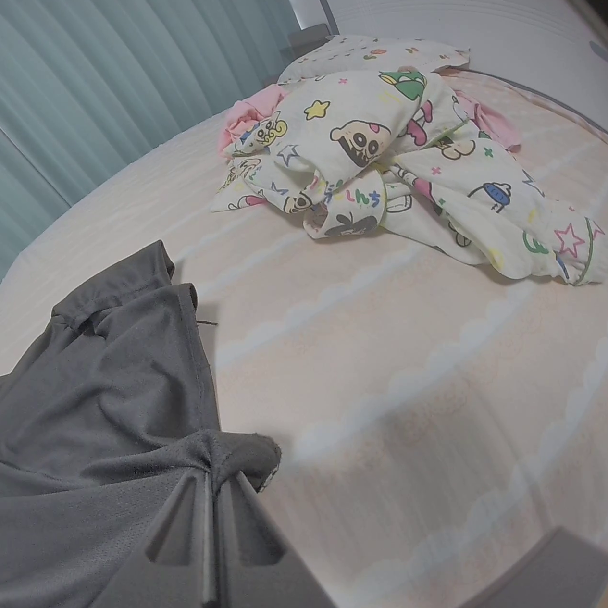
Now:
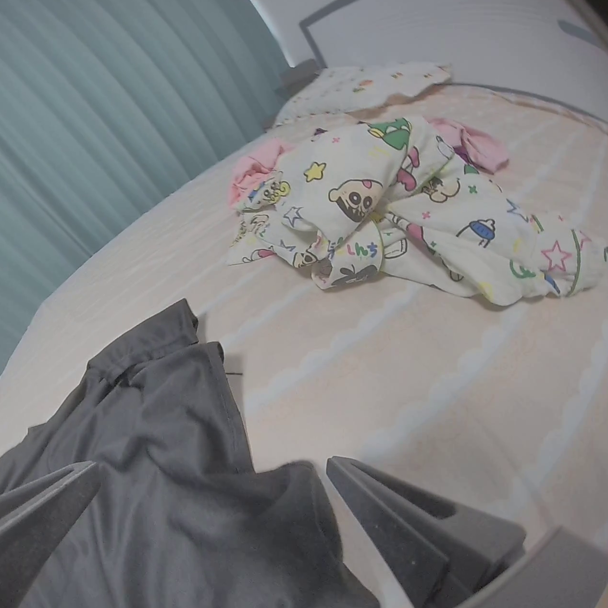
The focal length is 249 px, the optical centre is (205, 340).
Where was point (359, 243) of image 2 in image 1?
[360, 190]
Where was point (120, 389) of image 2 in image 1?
[85, 338]
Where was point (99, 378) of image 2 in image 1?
[64, 326]
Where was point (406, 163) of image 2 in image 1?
[418, 115]
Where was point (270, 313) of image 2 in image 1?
[254, 261]
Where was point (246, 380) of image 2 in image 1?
[221, 331]
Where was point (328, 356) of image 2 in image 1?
[315, 309]
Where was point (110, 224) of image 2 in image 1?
[96, 177]
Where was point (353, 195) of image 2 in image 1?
[357, 136]
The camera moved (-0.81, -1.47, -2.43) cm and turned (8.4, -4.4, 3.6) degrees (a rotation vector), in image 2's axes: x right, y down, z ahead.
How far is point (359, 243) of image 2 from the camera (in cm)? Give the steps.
Same point in image 1: (360, 190)
Lens distortion: too large to triangulate
Depth: about 17.6 cm
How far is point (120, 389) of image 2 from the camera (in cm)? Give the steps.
Same point in image 1: (85, 338)
Lens distortion: too large to triangulate
Depth: about 28.7 cm
